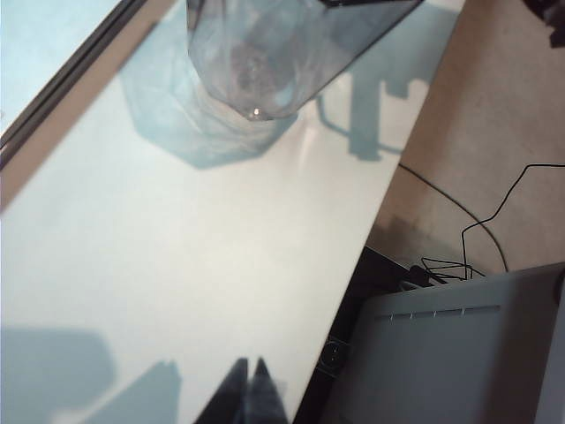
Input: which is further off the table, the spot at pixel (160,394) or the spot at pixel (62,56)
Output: the spot at pixel (62,56)
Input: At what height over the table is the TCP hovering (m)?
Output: 0.100m
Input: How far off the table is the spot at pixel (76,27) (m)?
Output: 0.020m
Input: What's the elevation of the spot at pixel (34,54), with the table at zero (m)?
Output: 0.020m
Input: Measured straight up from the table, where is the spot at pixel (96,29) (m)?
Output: 0.019m
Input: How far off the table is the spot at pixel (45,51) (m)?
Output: 0.020m
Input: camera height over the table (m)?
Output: 0.198m
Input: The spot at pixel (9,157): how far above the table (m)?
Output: 0.000m
